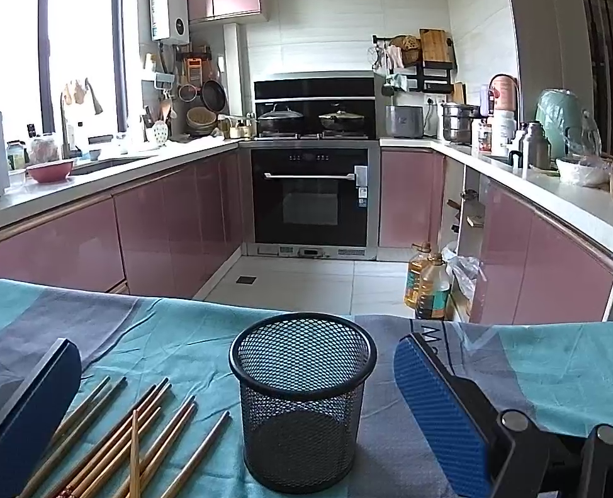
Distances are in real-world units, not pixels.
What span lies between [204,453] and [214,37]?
9.764 feet

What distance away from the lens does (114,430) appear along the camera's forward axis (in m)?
0.247

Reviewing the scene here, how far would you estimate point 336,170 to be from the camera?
232.5cm

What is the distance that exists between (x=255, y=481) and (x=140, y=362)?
17.6cm

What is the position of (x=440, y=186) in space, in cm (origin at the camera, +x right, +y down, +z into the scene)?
(79.3, -35.2, 216.1)

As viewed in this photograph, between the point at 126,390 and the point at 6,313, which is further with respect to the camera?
the point at 6,313

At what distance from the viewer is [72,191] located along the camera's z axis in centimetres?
90.7

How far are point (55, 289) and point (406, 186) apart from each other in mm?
2130

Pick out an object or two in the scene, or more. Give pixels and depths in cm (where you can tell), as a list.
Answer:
- oven (312, 199): 241.9 cm
- black mesh holder (303, 400)

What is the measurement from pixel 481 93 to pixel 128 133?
2.064 m

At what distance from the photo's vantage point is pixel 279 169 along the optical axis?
2376mm

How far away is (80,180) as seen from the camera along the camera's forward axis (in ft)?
3.375

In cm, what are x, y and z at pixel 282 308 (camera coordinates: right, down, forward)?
(-11.4, 29.4, 191.7)

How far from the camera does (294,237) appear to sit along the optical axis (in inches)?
99.39

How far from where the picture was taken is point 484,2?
63.67 inches

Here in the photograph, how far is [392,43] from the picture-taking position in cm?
242.5

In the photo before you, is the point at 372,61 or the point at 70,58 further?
the point at 372,61

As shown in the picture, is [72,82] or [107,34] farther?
[107,34]
